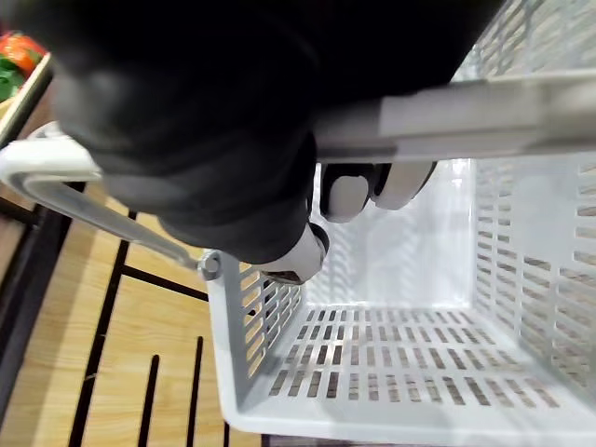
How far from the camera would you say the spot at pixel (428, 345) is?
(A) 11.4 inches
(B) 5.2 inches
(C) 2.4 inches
(A)
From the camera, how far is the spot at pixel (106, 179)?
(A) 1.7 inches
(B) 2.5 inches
(B)
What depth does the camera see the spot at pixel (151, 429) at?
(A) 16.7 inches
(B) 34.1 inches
(A)
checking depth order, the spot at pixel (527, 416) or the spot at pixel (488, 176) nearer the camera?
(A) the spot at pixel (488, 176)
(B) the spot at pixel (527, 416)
(B)
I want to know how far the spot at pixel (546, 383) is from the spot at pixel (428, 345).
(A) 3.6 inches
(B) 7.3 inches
(A)
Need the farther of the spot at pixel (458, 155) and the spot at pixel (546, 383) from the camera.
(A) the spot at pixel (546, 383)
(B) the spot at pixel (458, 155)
(A)
